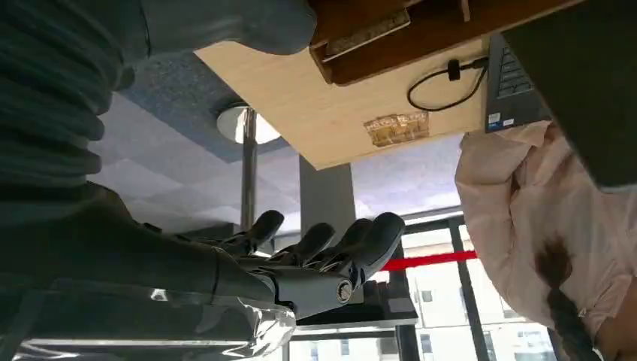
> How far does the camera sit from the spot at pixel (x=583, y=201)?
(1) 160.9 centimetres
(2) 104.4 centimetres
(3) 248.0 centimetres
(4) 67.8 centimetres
(4) 67.8 centimetres
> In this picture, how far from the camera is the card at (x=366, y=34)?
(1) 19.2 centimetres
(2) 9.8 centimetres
(1) 19.2 centimetres
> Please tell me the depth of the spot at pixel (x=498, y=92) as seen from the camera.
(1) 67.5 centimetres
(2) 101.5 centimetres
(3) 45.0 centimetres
(3) 45.0 centimetres
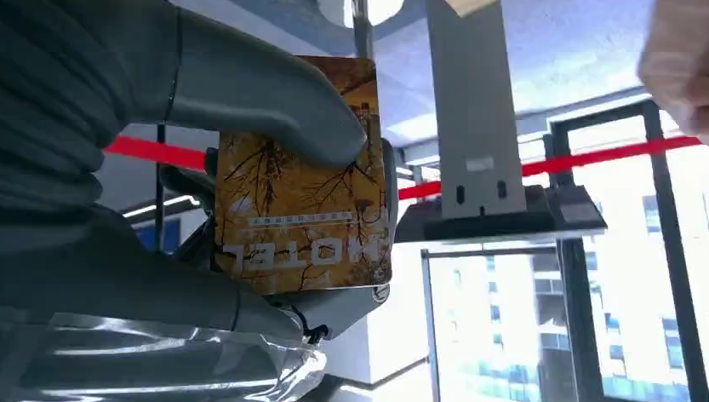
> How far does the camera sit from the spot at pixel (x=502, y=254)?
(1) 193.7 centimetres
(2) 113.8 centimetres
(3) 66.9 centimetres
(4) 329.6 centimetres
(4) 329.6 centimetres
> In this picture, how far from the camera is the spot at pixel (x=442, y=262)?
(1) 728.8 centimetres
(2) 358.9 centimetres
(2) 358.9 centimetres
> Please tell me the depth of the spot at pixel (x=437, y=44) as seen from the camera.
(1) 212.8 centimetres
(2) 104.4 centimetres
(2) 104.4 centimetres
